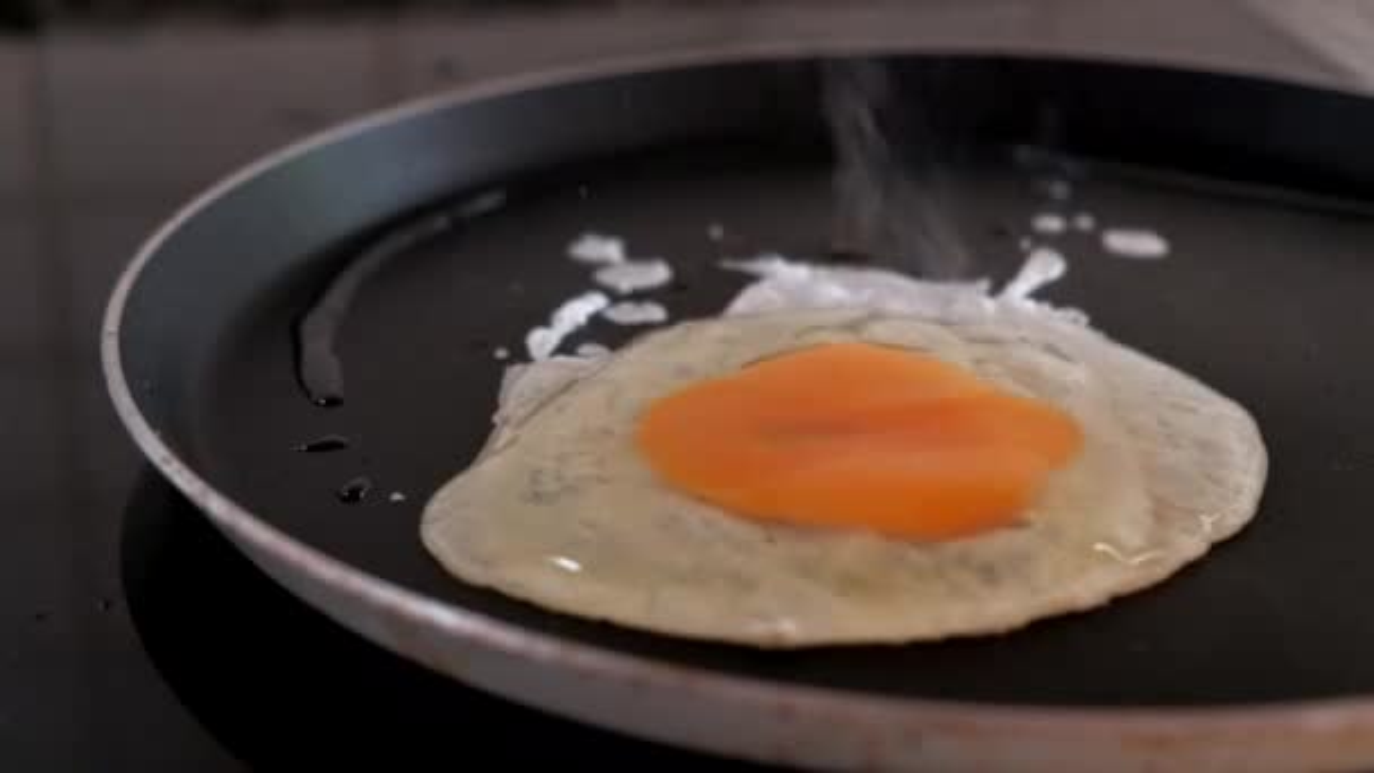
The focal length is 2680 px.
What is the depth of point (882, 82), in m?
0.420
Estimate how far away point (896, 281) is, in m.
0.370
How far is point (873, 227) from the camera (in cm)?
39.0
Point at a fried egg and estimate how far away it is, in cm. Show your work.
Location: (848, 473)
Edges: (428, 507), (1262, 446)
Apparent size = √((1262 − 428)² + (507 − 446)²) = 836 px
Real size ≈ 9.7 cm
Depth = focal length × real size / apparent size = 2680 × 9.7 / 836 = 31.1 cm
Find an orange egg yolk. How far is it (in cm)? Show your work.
Location: (857, 444)
Edges: (636, 435), (1074, 453)
Apparent size = √((1074 − 636)² + (453 − 435)²) = 438 px
Real size ≈ 5.1 cm
Depth = focal length × real size / apparent size = 2680 × 5.1 / 438 = 31.2 cm
